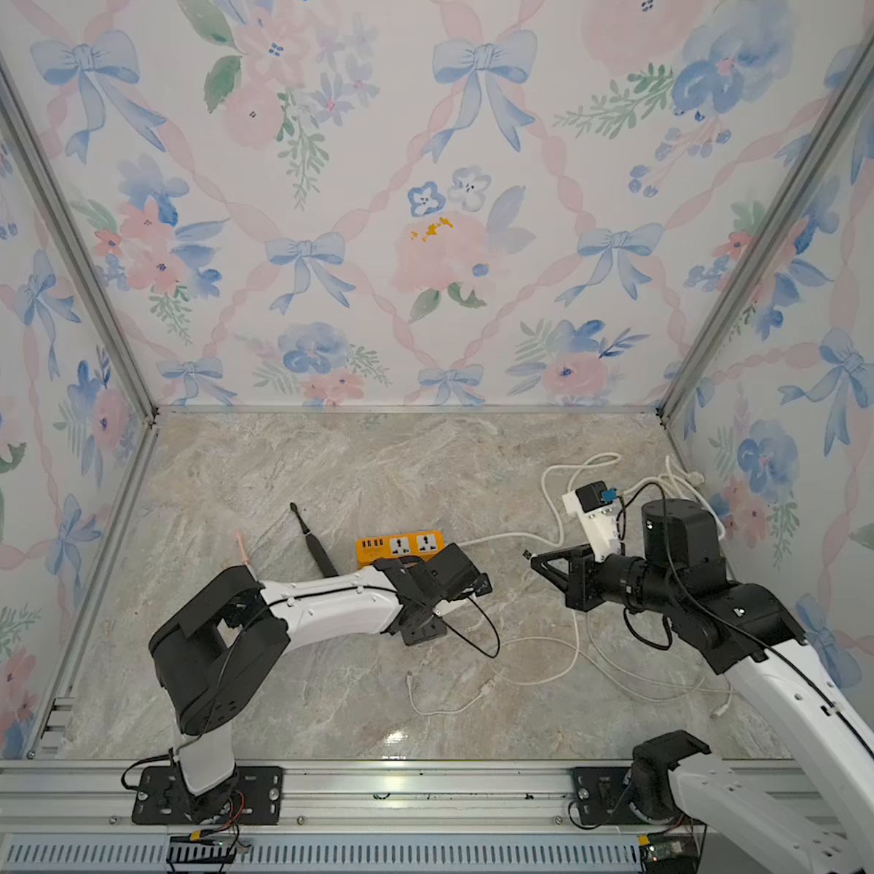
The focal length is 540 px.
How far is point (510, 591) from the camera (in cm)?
95.6
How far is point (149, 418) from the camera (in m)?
1.254
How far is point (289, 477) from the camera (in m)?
1.115
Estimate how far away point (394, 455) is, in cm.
115.1
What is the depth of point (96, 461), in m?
1.063
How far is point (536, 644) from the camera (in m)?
0.899
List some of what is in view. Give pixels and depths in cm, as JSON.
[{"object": "aluminium base rail", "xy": [554, 817], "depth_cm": 74.2}]
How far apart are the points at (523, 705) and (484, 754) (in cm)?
9.5
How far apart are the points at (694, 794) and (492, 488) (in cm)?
59.9
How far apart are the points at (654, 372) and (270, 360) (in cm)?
83.8
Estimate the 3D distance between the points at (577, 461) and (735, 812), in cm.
69.2
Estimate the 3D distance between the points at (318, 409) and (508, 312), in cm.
46.9
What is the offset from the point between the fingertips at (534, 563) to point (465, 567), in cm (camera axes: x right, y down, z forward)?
-9.8, 0.0, -3.3
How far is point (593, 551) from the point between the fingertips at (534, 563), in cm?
10.6
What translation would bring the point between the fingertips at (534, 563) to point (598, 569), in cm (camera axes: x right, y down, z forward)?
4.9, -0.9, -9.4
